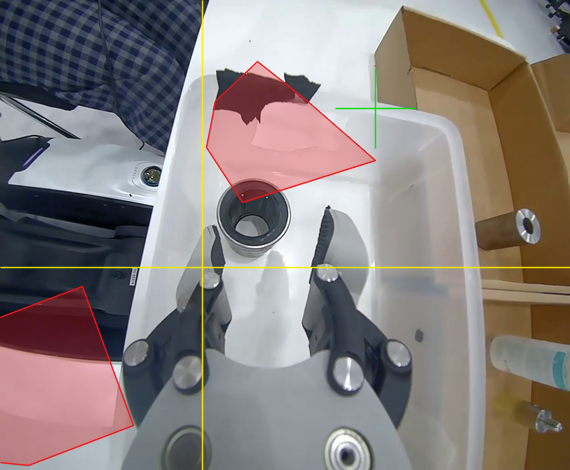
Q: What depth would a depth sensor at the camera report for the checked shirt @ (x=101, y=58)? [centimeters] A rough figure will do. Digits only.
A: 33
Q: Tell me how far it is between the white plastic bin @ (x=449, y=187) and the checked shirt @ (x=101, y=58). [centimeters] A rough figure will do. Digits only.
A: 52
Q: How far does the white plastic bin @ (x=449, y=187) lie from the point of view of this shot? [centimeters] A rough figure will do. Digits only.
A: 15
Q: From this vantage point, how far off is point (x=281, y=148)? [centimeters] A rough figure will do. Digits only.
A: 20
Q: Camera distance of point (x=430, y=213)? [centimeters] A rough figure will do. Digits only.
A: 16
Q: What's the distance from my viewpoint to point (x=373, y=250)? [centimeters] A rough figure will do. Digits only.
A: 22
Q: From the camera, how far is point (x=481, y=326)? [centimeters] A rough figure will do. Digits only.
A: 12
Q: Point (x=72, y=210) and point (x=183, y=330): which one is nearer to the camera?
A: point (x=183, y=330)
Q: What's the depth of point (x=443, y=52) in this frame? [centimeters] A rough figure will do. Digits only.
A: 26
